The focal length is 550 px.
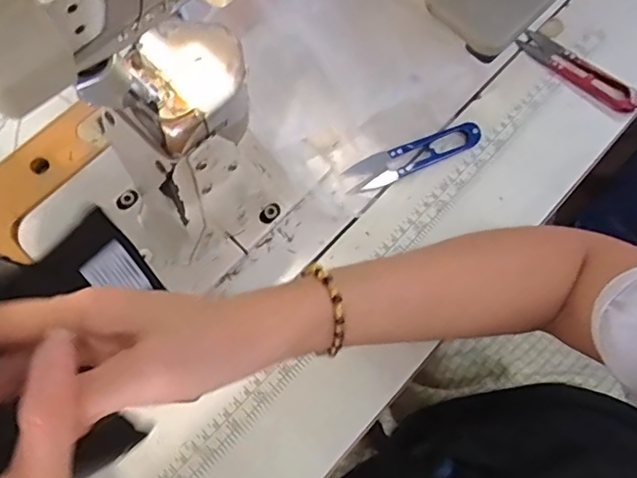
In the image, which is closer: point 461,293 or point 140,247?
point 461,293

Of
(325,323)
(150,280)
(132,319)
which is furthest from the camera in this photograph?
(150,280)

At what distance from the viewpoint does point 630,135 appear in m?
0.622

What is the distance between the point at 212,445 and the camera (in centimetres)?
37.9

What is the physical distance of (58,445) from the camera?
190 millimetres

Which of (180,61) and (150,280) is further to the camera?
(150,280)

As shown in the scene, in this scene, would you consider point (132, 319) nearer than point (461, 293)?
Yes

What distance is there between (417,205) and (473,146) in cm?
7.0

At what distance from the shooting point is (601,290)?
31.0 cm

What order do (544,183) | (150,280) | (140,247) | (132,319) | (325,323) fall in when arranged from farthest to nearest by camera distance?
(544,183) → (140,247) → (150,280) → (325,323) → (132,319)

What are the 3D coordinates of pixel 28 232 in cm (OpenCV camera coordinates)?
(-21.6, -0.5, 41.1)

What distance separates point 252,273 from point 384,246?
10.4 cm

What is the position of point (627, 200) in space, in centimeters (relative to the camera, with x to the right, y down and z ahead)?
(40.4, -5.0, 71.9)

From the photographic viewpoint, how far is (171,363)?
213 millimetres

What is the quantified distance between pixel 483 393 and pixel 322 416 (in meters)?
0.242

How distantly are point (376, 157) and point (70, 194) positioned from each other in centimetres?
23.8

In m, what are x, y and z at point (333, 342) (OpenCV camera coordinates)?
(0.008, 0.051, 0.272)

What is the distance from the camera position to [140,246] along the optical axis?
1.340 ft

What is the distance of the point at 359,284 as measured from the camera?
0.305 metres

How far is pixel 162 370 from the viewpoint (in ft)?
0.691

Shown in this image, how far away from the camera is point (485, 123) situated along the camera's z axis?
0.456 m

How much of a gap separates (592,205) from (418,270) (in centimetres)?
55.4

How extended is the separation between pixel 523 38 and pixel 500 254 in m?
0.267
